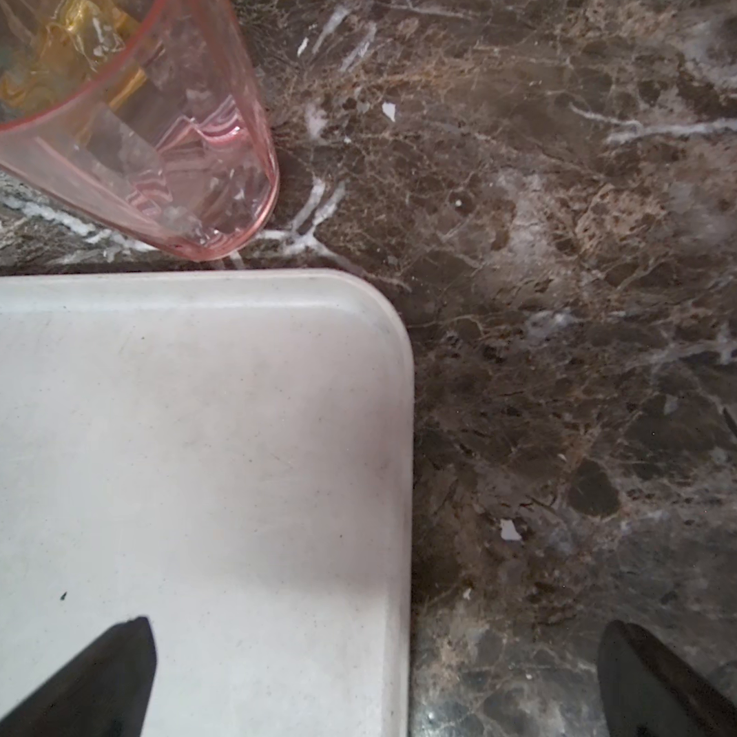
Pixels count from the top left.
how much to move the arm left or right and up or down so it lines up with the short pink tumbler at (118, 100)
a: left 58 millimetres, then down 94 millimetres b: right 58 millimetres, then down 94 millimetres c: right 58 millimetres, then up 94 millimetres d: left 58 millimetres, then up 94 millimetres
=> d
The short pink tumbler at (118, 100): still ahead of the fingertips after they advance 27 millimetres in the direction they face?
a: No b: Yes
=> b
